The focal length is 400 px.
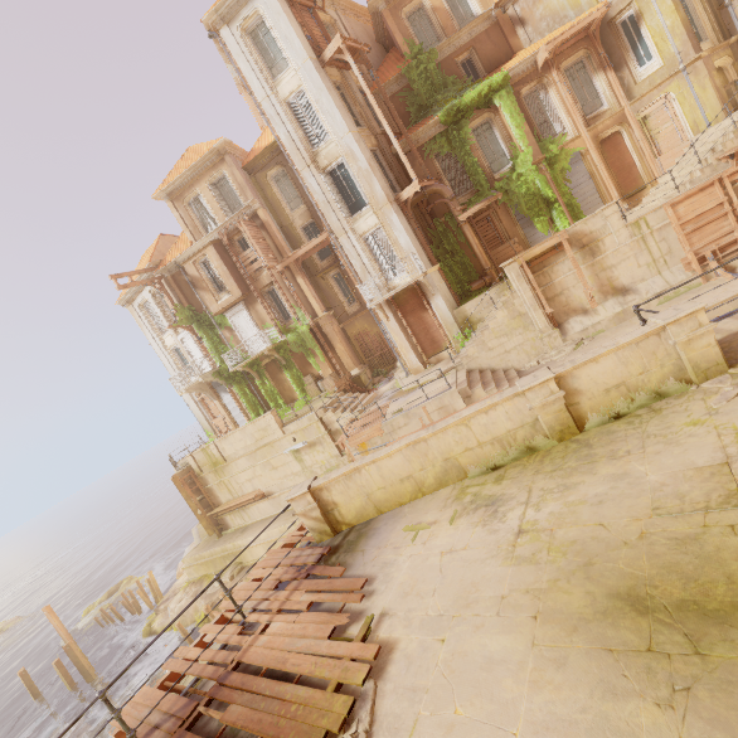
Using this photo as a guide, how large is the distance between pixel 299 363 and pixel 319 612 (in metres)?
22.5

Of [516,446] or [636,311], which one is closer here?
[516,446]

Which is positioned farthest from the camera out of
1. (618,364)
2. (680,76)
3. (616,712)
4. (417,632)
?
(680,76)

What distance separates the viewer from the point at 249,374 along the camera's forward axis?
28436 millimetres

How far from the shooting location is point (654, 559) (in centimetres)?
407

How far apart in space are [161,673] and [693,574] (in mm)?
26212

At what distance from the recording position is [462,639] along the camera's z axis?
448cm

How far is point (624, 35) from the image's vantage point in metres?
19.0

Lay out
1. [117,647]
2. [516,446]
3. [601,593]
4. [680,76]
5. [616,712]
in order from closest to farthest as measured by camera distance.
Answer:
[616,712] → [601,593] → [516,446] → [680,76] → [117,647]

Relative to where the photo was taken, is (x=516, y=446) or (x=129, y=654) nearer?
(x=516, y=446)

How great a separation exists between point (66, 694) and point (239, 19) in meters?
41.6

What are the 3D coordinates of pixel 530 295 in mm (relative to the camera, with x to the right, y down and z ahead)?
(6986, -3198, 17228)

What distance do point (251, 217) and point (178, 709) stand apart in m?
25.5

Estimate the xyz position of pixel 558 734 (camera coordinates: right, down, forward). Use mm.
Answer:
(1490, 2872, 3189)

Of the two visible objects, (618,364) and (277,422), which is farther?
(277,422)

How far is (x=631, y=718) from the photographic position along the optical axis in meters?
3.03

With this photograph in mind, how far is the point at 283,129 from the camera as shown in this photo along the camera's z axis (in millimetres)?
20415

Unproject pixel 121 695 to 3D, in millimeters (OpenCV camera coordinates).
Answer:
(-12960, 17092, 21642)

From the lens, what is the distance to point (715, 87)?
57.2 feet

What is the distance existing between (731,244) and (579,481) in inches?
629

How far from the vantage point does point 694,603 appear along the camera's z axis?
3.49m

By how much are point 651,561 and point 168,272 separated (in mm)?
30475

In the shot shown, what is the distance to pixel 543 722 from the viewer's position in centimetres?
333
